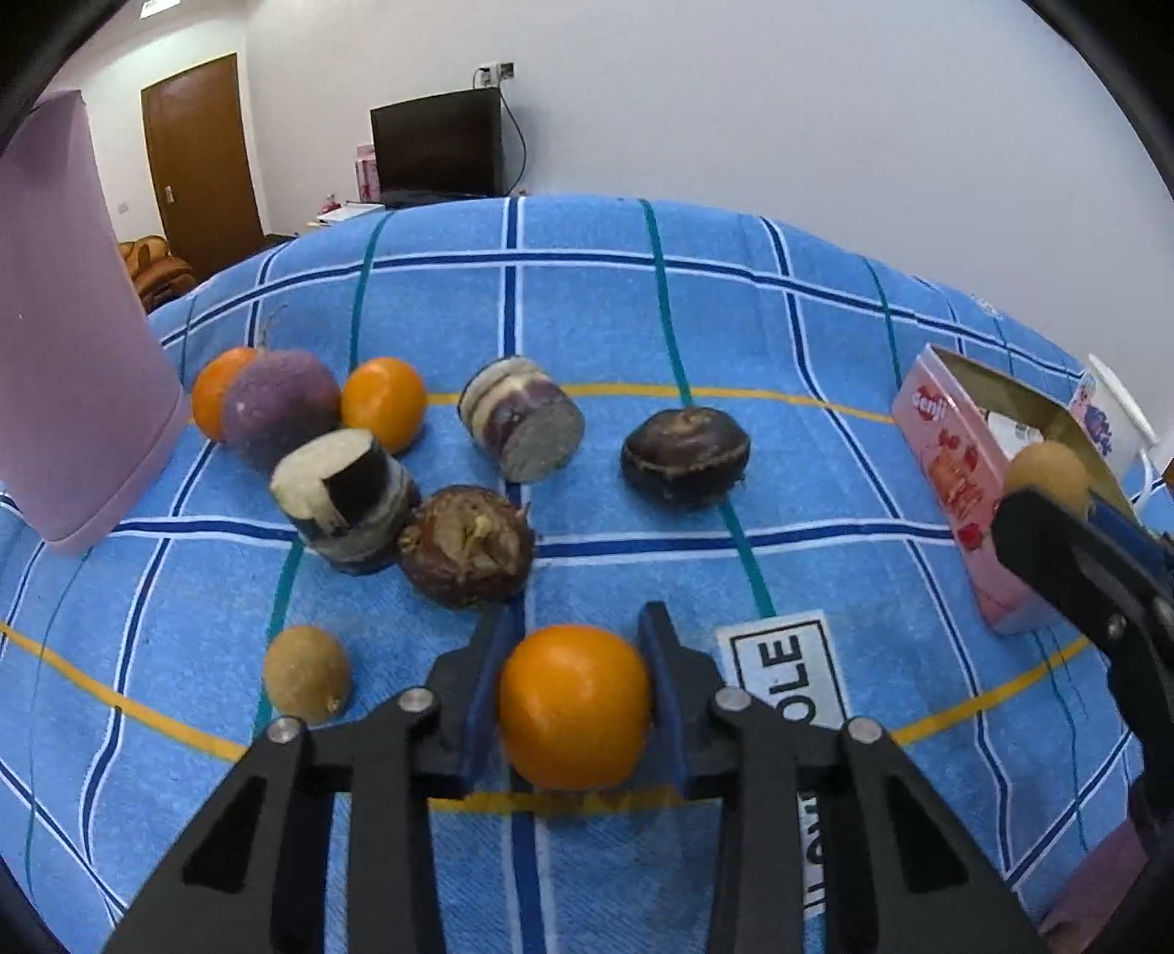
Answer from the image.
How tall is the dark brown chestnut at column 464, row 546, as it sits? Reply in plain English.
It stands 0.02 m high.
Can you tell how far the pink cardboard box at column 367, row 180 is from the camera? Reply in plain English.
1.60 m from the camera.
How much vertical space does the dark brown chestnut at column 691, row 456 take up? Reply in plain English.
I'd say 0.02 m.
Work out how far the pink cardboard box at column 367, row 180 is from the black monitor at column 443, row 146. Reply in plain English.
It comes to 0.66 m.
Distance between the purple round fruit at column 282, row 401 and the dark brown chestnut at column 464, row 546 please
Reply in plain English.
0.09 m
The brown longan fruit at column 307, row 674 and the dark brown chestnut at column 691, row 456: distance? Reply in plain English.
Just about 0.13 m.
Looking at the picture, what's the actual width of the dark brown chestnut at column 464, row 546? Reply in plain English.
Approximately 0.04 m.
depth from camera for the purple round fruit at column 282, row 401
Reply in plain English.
It's 0.13 m away.
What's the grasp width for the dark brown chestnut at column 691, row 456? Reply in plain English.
About 0.04 m across.
